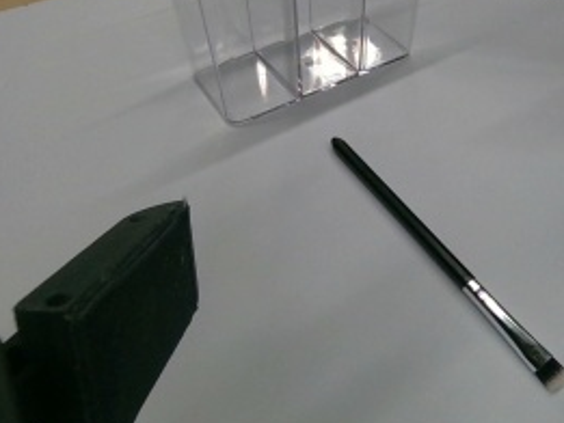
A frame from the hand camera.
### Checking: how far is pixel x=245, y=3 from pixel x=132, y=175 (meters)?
0.100 m.

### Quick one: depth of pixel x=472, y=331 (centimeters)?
17.7 cm.

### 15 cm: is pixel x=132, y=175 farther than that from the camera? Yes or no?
Yes.

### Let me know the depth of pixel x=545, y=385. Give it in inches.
6.3 in.

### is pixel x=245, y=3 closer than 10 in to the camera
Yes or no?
Yes.

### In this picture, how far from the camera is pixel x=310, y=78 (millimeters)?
259 mm.

